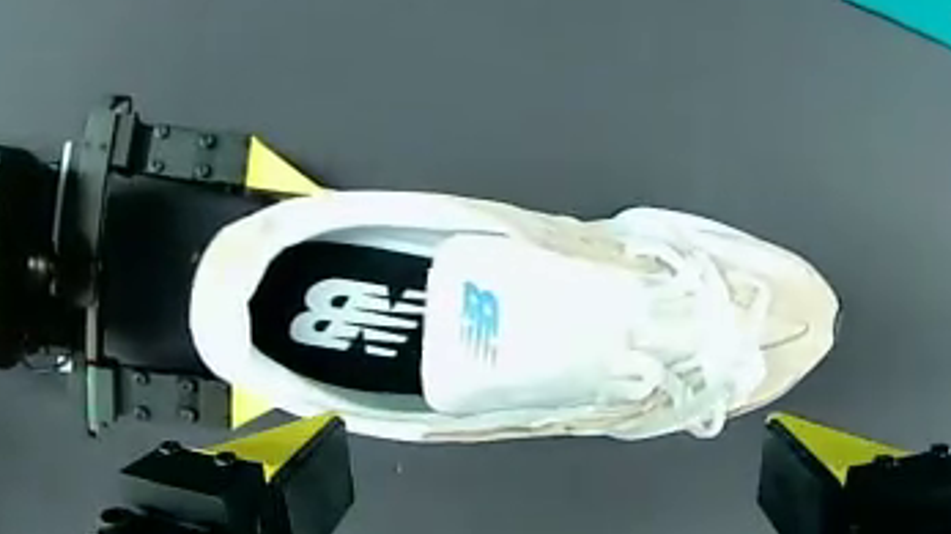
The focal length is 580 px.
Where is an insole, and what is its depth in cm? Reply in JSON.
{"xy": [335, 305], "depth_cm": 21.9}
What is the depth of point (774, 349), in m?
0.241
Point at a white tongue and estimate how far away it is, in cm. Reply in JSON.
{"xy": [524, 321], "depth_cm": 18.9}
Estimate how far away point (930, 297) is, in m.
0.366
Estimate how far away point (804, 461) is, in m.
0.089
